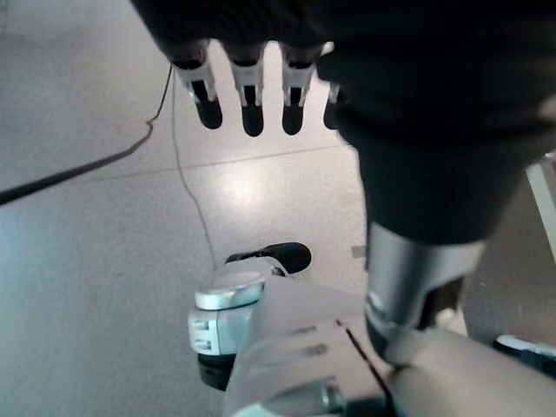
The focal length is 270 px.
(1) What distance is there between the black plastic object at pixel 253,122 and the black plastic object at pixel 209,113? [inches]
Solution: Approx. 1.6 inches.
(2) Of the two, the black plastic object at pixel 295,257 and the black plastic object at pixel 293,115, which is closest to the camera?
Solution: The black plastic object at pixel 293,115.
